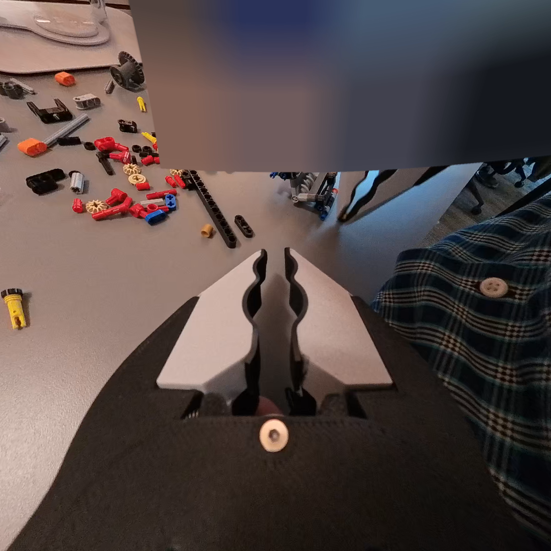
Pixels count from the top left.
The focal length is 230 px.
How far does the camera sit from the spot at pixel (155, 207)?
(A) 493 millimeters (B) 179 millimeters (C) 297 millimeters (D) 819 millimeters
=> B
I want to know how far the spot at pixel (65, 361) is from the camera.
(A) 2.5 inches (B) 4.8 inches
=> B
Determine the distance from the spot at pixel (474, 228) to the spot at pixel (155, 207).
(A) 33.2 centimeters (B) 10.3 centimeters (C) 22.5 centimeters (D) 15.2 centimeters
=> C
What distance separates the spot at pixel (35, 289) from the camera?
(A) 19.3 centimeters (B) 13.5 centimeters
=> B
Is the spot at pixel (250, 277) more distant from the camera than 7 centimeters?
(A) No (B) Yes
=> B
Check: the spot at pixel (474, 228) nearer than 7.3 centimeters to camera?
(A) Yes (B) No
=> B
